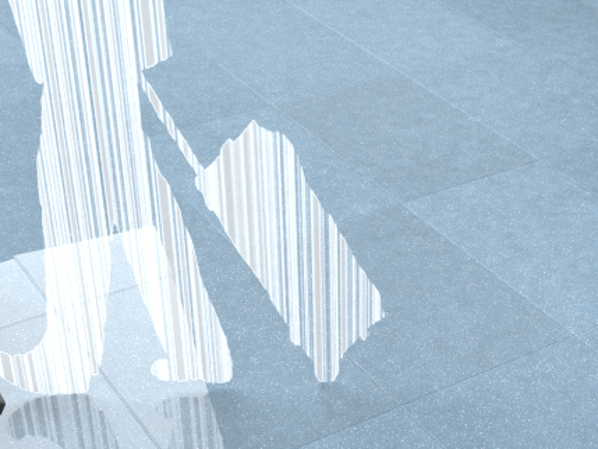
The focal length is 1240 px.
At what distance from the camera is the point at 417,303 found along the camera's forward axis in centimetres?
299

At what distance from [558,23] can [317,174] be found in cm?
147

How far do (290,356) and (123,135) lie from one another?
2.27ft

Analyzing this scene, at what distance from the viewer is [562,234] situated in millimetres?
3243

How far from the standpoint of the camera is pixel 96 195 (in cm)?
248

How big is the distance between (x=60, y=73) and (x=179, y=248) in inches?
16.9

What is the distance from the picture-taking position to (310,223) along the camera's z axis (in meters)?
2.52

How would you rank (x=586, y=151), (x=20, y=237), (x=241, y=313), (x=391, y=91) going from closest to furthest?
(x=241, y=313), (x=20, y=237), (x=586, y=151), (x=391, y=91)

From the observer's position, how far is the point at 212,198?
8.16 ft

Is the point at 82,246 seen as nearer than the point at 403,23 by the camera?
Yes

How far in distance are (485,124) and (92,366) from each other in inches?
64.8

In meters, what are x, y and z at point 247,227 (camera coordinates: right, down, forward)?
(-0.10, 0.01, 2.52)

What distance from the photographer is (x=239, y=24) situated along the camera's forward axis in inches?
180

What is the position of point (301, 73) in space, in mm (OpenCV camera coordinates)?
(12, -505, 4185)

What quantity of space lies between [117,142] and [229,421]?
637 millimetres

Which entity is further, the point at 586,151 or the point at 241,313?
the point at 586,151

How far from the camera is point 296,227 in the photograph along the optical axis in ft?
8.29

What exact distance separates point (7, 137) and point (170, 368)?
138 centimetres

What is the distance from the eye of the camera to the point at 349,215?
336 centimetres

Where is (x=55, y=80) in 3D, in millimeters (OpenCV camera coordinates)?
(-447, -265, 2353)

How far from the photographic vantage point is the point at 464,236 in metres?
3.25

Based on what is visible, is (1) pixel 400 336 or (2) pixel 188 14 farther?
(2) pixel 188 14

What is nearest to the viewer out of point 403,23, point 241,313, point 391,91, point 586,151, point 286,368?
point 286,368
